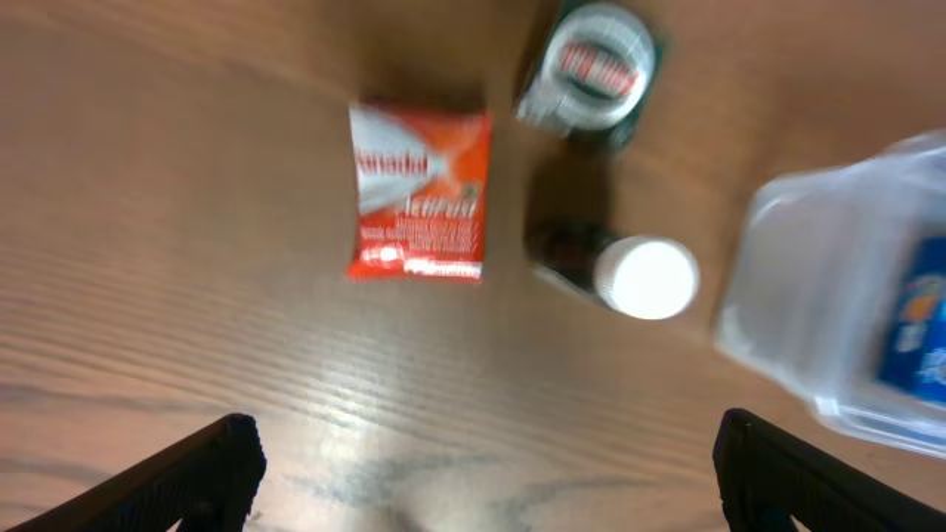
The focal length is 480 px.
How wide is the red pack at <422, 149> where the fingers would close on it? 6.1 cm
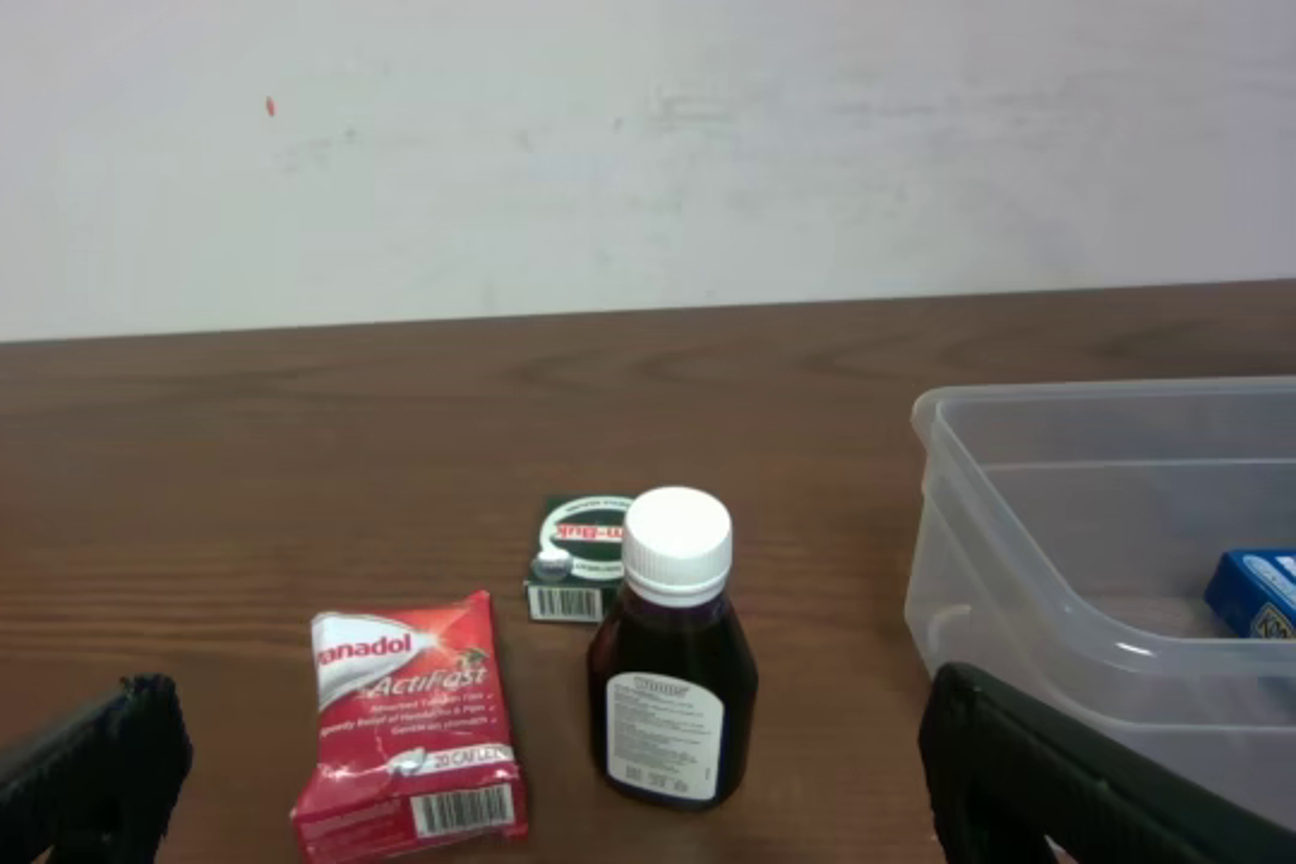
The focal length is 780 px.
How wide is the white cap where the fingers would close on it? 2.9 cm
